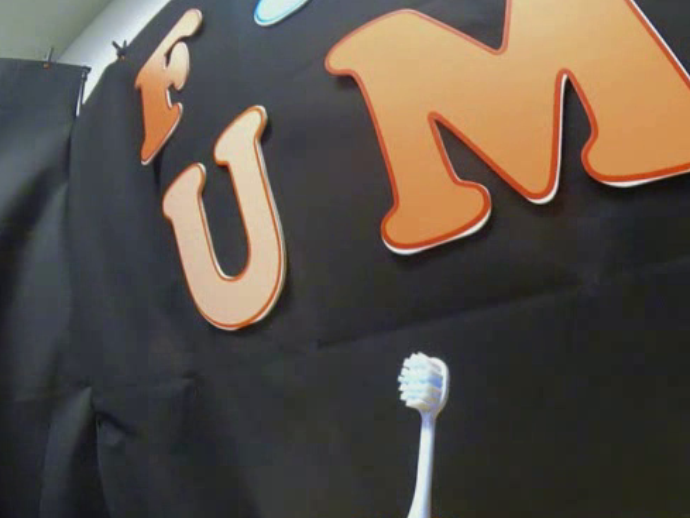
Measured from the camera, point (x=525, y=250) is 38.2 cm away.
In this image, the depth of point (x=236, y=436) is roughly 62.4 cm.
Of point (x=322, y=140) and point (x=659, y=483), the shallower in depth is point (x=659, y=483).
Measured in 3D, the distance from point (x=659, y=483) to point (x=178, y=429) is 71.2 cm.
